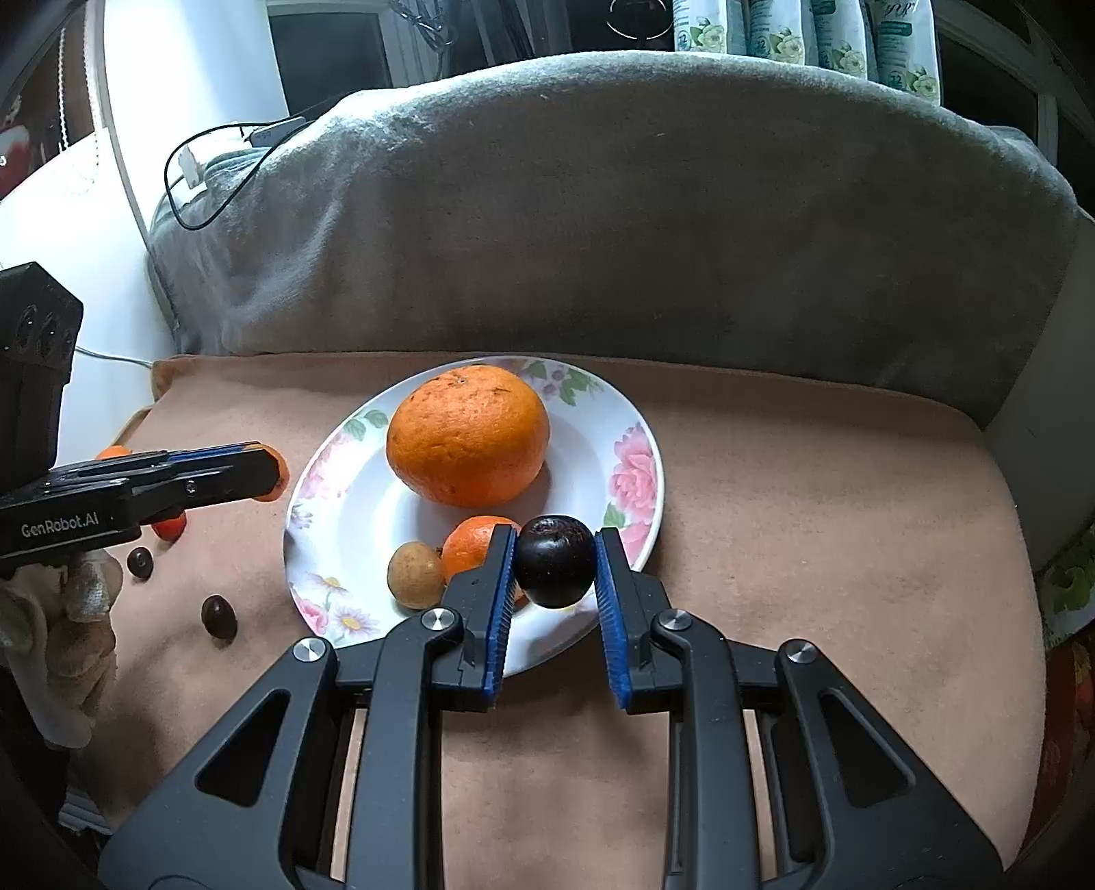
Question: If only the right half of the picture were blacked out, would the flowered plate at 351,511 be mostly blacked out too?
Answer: No

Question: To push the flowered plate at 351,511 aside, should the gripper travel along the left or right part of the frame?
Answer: Left

